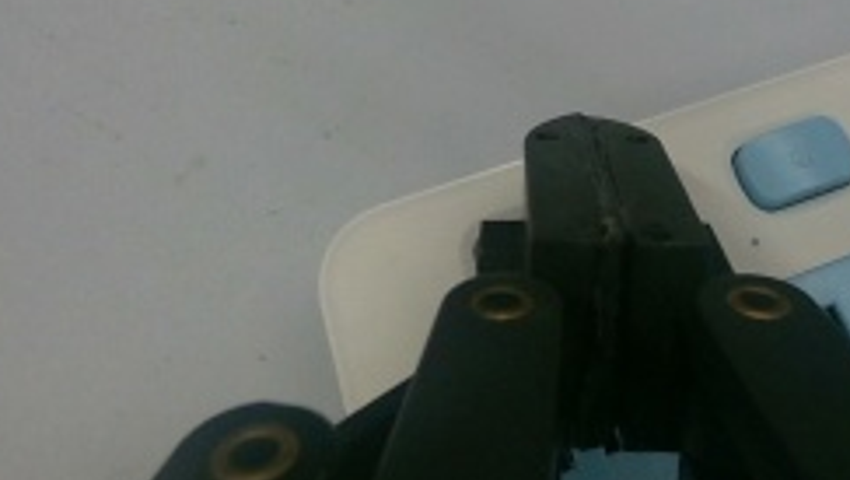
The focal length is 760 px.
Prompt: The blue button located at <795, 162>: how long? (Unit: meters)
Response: 0.018 m.

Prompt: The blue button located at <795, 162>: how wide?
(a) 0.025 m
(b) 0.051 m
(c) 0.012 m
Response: c

